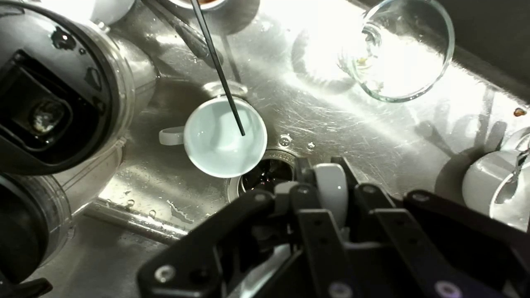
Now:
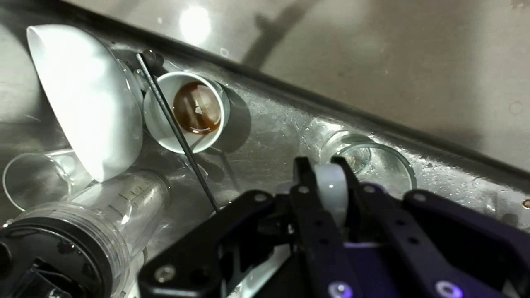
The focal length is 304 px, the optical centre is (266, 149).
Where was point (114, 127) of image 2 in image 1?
out of view
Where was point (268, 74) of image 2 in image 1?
out of view
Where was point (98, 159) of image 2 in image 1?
out of view
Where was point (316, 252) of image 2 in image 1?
on the gripper
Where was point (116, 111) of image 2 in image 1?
out of view
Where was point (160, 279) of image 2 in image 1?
on the gripper
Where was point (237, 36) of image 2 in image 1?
out of view
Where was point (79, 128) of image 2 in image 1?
out of view
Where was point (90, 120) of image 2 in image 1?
out of view
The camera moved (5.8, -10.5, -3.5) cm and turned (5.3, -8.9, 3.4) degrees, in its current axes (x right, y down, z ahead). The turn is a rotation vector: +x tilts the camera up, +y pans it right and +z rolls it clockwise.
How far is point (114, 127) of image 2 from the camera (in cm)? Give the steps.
Same point in image 1: out of view, so can't triangulate
Depth ~ 27.8 cm
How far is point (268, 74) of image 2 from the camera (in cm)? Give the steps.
Same point in image 1: out of view, so can't triangulate
Depth ~ 19.2 cm
